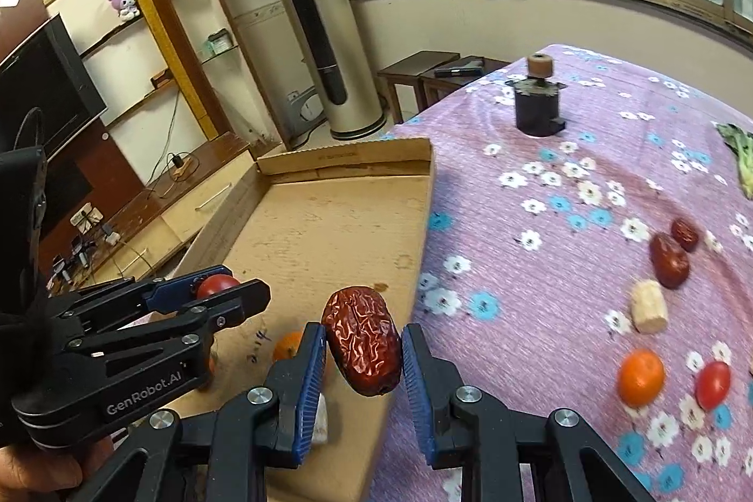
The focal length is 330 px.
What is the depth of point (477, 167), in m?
0.320
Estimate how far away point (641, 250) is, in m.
0.200
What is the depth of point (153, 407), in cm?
9.0
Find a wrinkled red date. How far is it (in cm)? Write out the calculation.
Location: (362, 334)
Edges: (333, 354), (395, 328)
Span in the image = √((395 - 333)² + (354 - 328)²) = 67 px
Real span ≈ 2.5 cm
Distance from the camera = focal length × real span / span in the image = 330 × 2.5 / 67 = 12.3 cm
